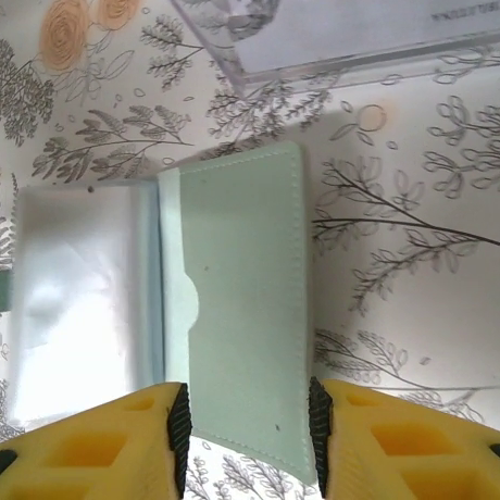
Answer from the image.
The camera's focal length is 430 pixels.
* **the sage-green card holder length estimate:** 107 mm
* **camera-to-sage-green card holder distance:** 153 mm
